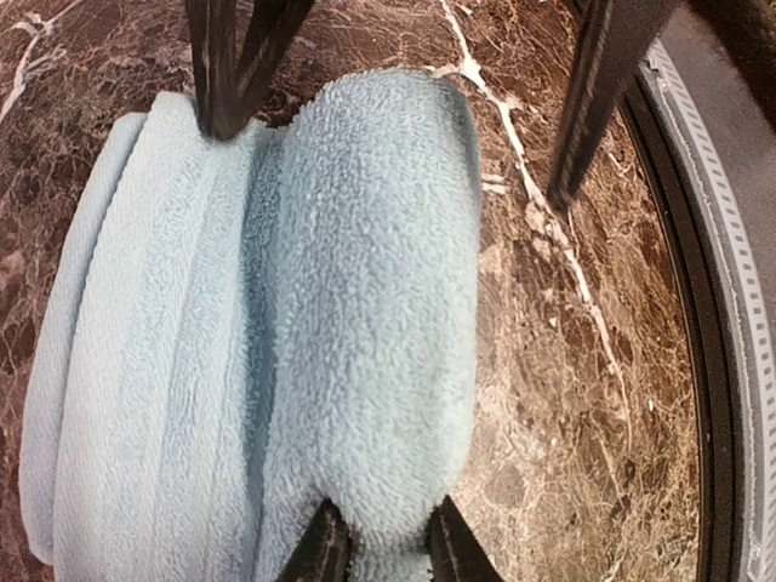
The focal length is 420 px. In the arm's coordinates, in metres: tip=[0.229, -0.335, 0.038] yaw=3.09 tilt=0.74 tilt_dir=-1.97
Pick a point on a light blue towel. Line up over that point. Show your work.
Light blue towel: pixel (255, 354)
Spot straight below the gripper: (387, 512)
Error right in the picture: about -0.032 m
Error up in the picture: about 0.041 m
Picture right, in the arm's axes = (cos(yaw), sin(yaw)) = (cos(3.09), sin(3.09)) = (-0.999, 0.052)
Picture up, in the arm's axes = (-sin(yaw), cos(yaw)) = (-0.052, -0.999)
Move = error right * picture right + error up * picture up = -0.032 * (-0.999, 0.052) + 0.041 * (-0.052, -0.999) = (0.030, -0.043) m
New position = tip + move = (0.229, -0.335) + (0.030, -0.043) = (0.259, -0.378) m
Length of the move = sqrt(0.030^2 + (-0.043)^2) = 0.052 m
Already lined up (within 0.02 m)? 0.052 >= 0.02, so no
